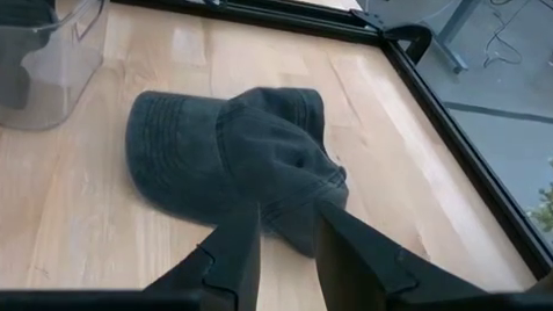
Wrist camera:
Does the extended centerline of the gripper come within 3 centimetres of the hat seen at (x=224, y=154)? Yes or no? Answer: no
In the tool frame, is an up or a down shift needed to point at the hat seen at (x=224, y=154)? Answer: down
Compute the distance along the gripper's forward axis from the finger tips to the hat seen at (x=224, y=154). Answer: 0.191 metres
